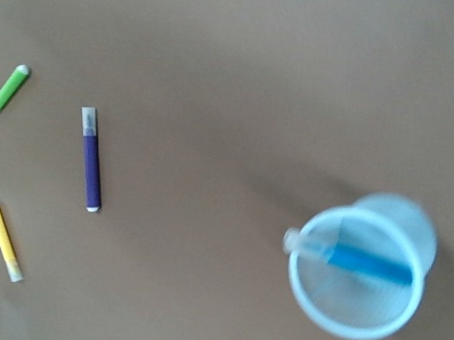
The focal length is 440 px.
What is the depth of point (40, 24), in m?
0.591
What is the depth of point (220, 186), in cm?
46.2
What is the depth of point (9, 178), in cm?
68.0
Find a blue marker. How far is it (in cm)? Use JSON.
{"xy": [87, 111], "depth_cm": 55.0}
